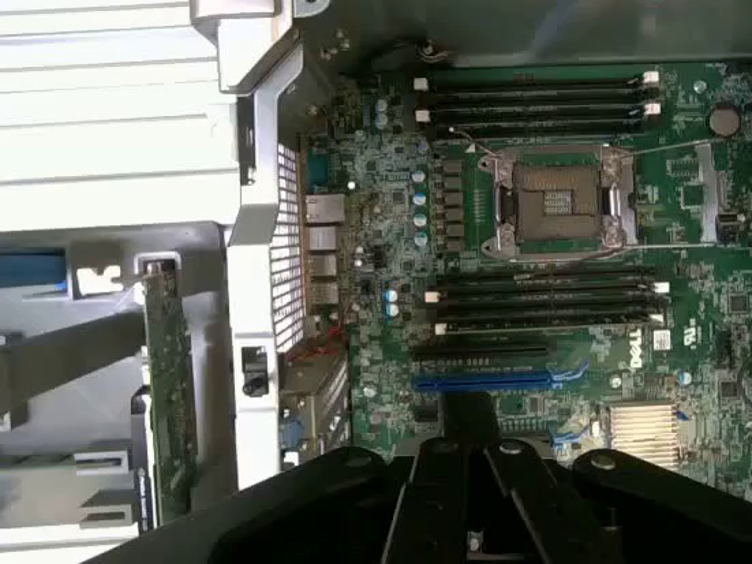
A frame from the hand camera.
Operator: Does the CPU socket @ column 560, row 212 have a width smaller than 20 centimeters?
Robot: Yes.
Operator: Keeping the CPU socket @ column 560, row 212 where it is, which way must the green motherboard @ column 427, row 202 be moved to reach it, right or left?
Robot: Right.
